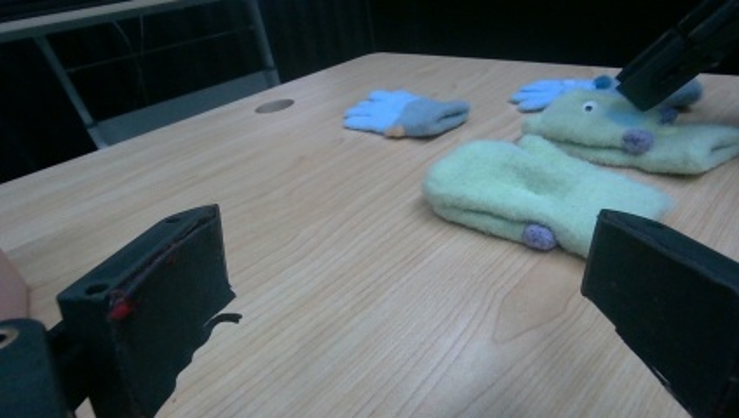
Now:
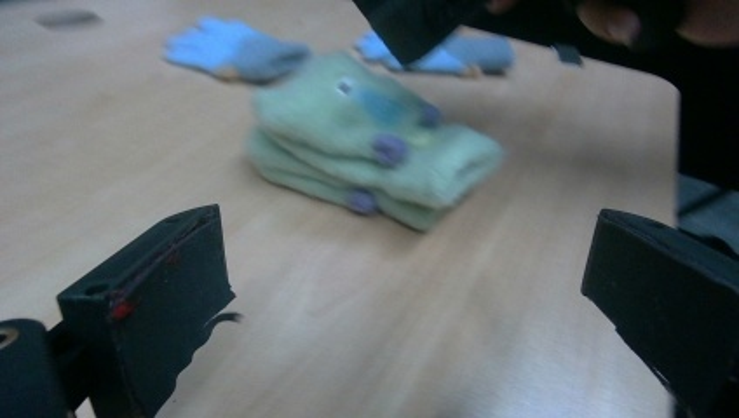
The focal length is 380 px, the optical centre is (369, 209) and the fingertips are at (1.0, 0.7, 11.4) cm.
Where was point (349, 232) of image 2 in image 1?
[528, 267]
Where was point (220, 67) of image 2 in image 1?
[391, 128]
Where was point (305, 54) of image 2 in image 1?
[466, 111]
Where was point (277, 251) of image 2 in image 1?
[457, 282]
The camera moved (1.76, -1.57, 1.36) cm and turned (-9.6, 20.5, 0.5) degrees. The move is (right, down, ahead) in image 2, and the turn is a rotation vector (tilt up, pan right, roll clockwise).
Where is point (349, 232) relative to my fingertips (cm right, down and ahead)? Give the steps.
Same point in image 1: (528, 267)
Lens distortion: small
Corrected for the turn = (528, 267) rotated by (9.6, -20.5, -0.5) degrees = (383, 200)
Disparity in x = 383 - 349 = 34 px
Pixels from centre = 383 - 369 = 14 px
Depth = (focal length * move right - pixels from centre * move ahead) / disparity = (380 * 1.76 - 14 * 1.36) / 34 = (668.8 - 19.04) / 34 = 649.76 / 34 = 19.1 cm
Right of the camera = (x - centre x) * depth / focal length = (349 - 369) * 19.1 / 380 = -1.0 cm
Down from the camera = (y - centre y) * depth / focal length = (232 - 209) * 19.1 / 380 = 1.2 cm
From the fingertips = (right, down, depth) - fingertips = (-1.0, 1.2, 19.1) - (1.0, 0.7, 11.4) = (-2.0, 0.5, 7.7) cm
Between the fingers? no
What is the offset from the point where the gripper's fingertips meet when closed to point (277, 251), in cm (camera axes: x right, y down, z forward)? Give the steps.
Same point in image 1: (457, 282)
Lens distortion: small
Corrected for the turn = (457, 282) rotated by (9.6, -20.5, -0.5) degrees = (319, 216)
Disparity in x = 319 - 277 = 42 px
Pixels from centre = 319 - 369 = -50 px
Depth = (focal length * move right - pixels from centre * move ahead) / disparity = (380 * 1.76 - (-50) * 1.36) / 42 = (668.8 - (-68)) / 42 = 736.8 / 42 = 17.5 cm
Right of the camera = (x - centre x) * depth / focal length = (277 - 369) * 17.5 / 380 = -4.2 cm
Down from the camera = (y - centre y) * depth / focal length = (251 - 209) * 17.5 / 380 = 1.9 cm
From the fingertips = (right, down, depth) - fingertips = (-4.2, 1.9, 17.5) - (1.0, 0.7, 11.4) = (-5.2, 1.2, 6.1) cm
Between the fingers? no
